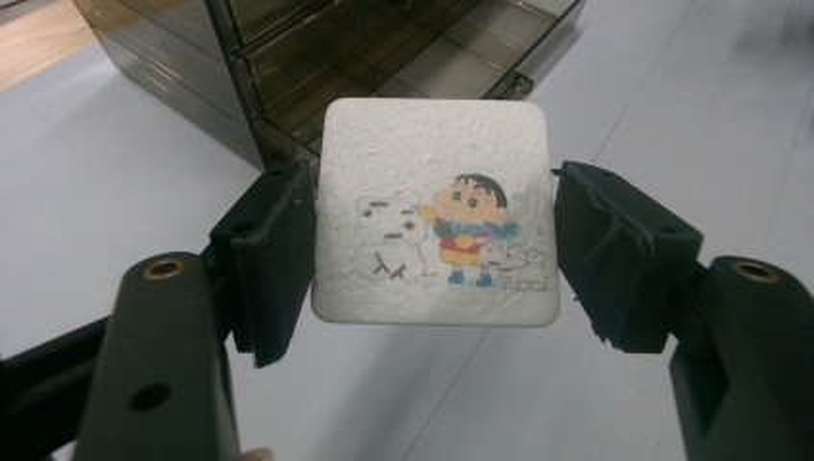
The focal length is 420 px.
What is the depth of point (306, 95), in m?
0.208
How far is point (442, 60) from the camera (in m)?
0.268
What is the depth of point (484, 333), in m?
0.178
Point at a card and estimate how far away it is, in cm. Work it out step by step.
Position in the image: (436, 244)
Opposite edges: (317, 209), (551, 214)
Apparent size = √((551 − 317)² + (214 − 209)²) = 234 px
Real size ≈ 5.4 cm
Depth = focal length × real size / apparent size = 420 × 5.4 / 234 = 9.7 cm
